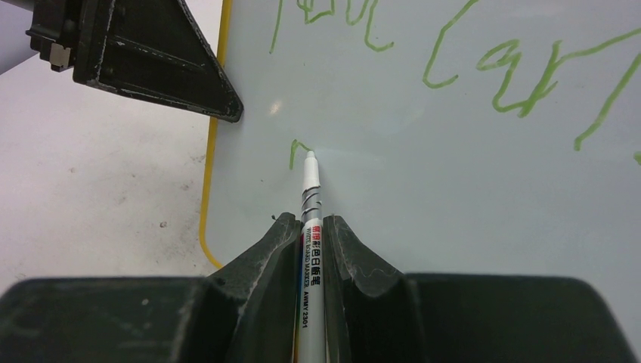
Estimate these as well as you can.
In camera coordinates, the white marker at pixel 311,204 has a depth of 0.149 m.
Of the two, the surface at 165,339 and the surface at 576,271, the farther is the surface at 576,271.
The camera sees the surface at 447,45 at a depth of 0.141 m.
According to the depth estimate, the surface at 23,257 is 0.302 m from the camera.
